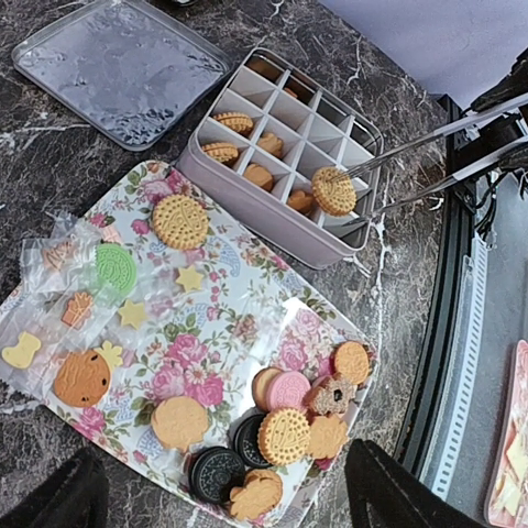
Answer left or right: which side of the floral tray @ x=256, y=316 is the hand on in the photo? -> Left
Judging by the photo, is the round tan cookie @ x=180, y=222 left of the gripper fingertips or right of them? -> Left
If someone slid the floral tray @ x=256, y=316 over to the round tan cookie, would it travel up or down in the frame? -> Up
